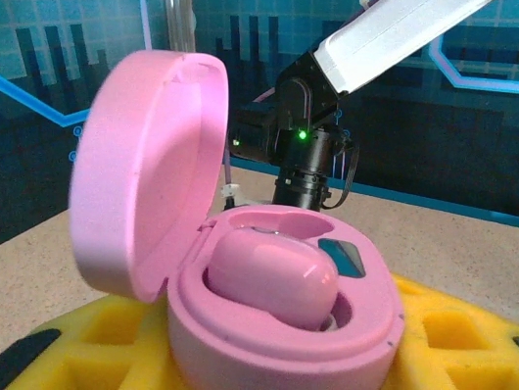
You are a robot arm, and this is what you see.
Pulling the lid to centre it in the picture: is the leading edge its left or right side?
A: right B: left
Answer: A
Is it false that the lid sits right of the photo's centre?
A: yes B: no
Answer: A
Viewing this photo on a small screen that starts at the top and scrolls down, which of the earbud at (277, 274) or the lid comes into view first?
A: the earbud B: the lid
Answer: B
